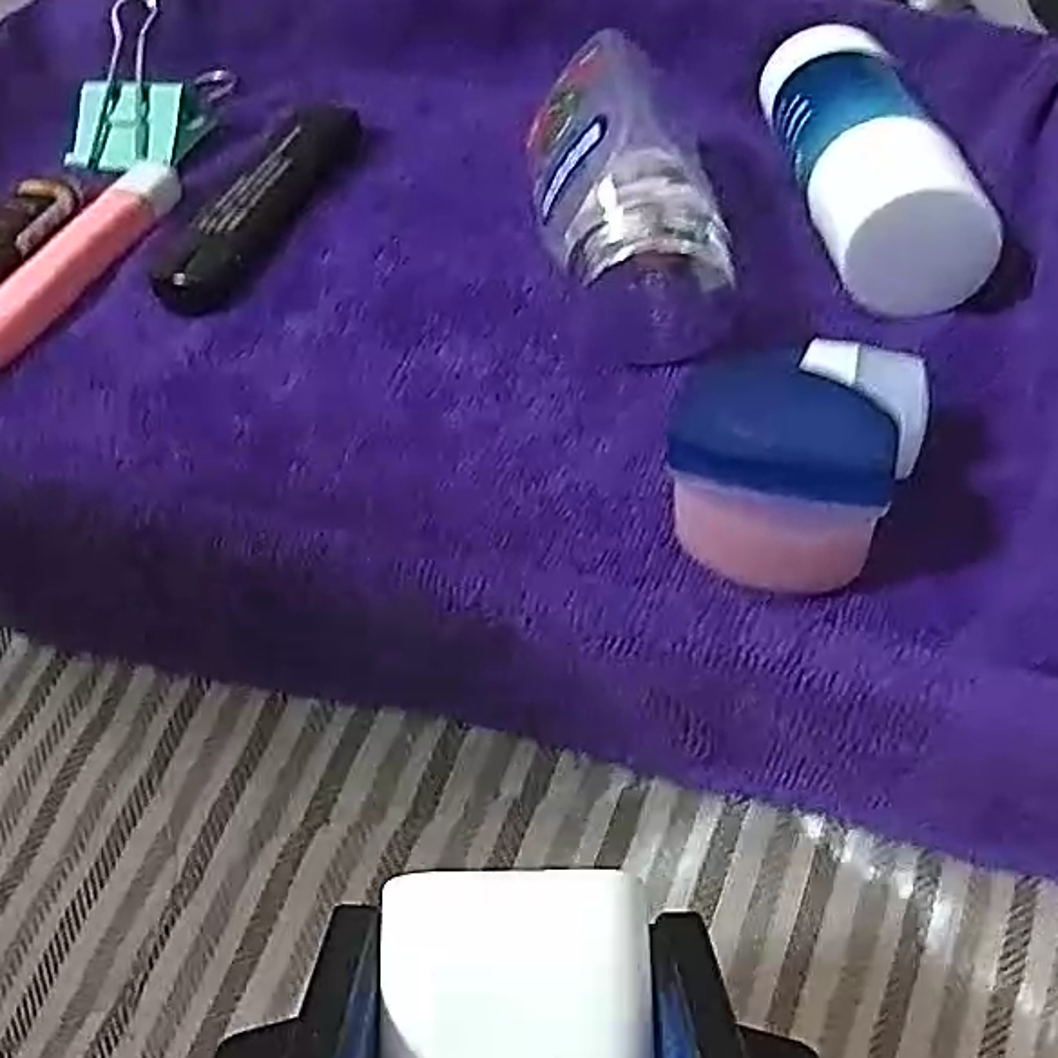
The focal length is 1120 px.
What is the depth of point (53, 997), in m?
0.16
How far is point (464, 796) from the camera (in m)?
0.18
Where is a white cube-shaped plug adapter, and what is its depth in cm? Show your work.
Location: (517, 984)
Opposite edges: (381, 1017), (651, 1017)
Size in the image = 651 − 381 = 270 px
Actual size ≈ 2.4 cm
Depth = focal length × actual size / size in the image = 1120 × 2.4 / 270 = 10.0 cm
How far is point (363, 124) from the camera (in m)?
0.28
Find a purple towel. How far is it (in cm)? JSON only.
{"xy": [357, 486], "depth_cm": 21.0}
